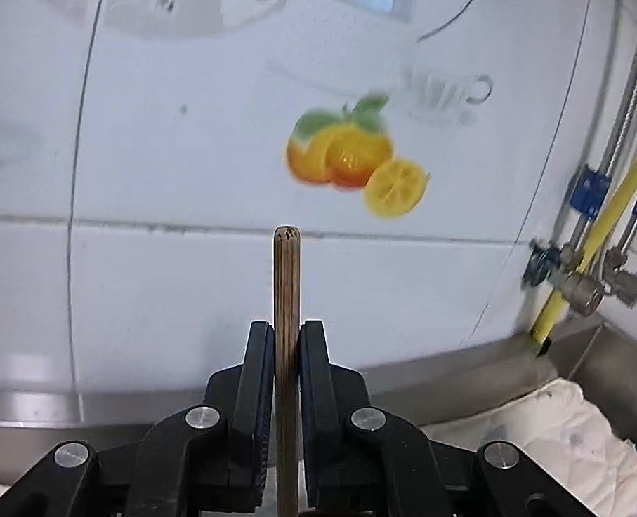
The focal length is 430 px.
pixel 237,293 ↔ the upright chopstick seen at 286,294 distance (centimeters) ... 12.2
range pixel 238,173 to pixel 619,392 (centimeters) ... 60.9
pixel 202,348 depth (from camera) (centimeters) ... 24.4
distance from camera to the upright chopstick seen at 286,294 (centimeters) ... 12.0
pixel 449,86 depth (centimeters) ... 23.2
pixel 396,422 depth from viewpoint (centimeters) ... 8.3
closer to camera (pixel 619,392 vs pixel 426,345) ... pixel 426,345
